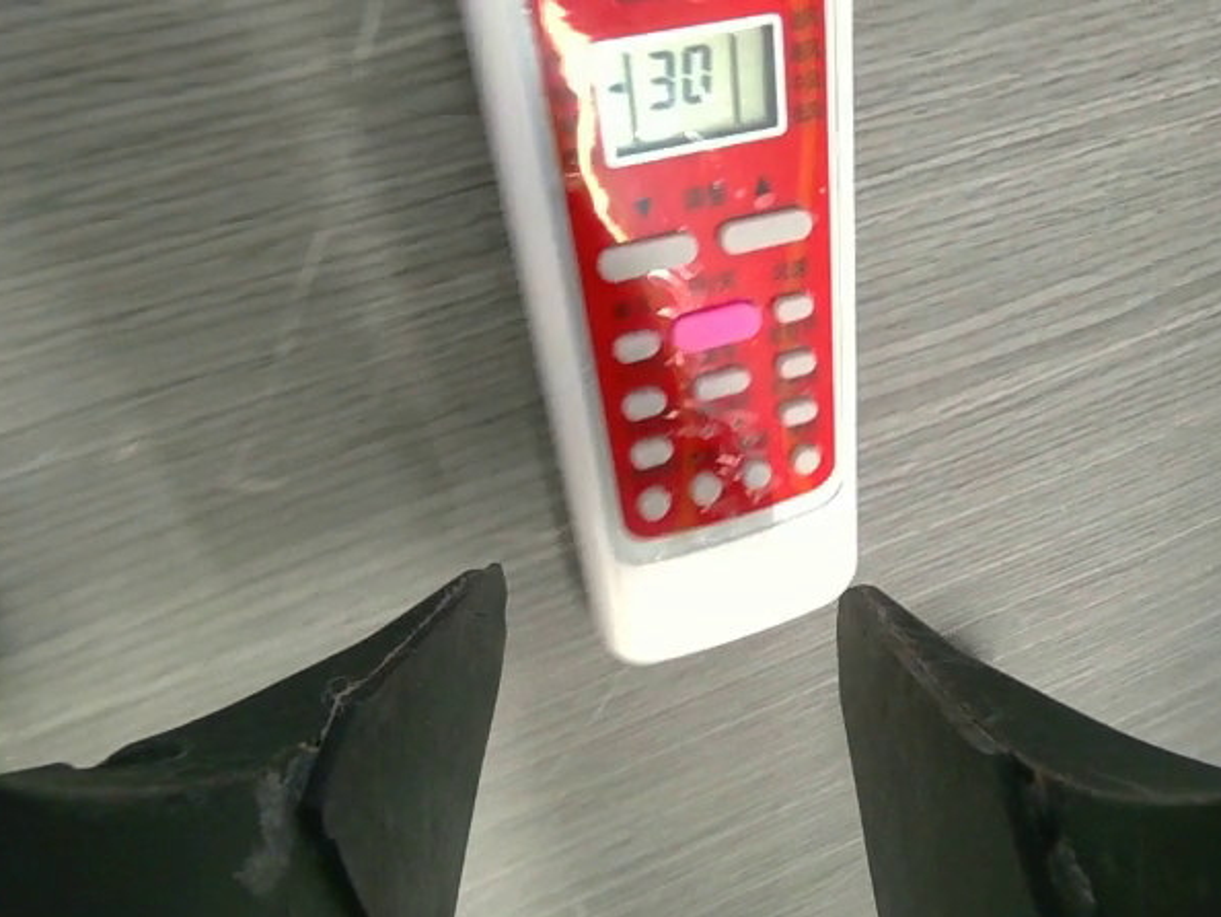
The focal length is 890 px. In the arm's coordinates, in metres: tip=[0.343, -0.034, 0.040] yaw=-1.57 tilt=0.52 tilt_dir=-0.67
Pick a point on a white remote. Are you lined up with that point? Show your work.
White remote: pixel (664, 107)
Spot straight below the gripper: (642, 554)
Offset right in the picture ≈ 0.003 m
Offset up in the picture ≈ 0.074 m
Picture right, in the arm's axes = (cos(yaw), sin(yaw)) = (cos(-1.57), sin(-1.57)) = (0.001, -1.000)
Picture up, in the arm's axes = (-sin(yaw), cos(yaw)) = (1.000, 0.001)
Move = offset right × picture right + offset up × picture up = 0.003 × (0.001, -1.000) + 0.074 × (1.000, 0.001) = (0.074, -0.003) m
Goal = tip + move = (0.343, -0.034) + (0.074, -0.003) = (0.417, -0.037) m
Length of the move = √(0.074² + (-0.003)²) = 0.074 m
Lined up (within 0.02 m)? 0.074 ≥ 0.02, so no
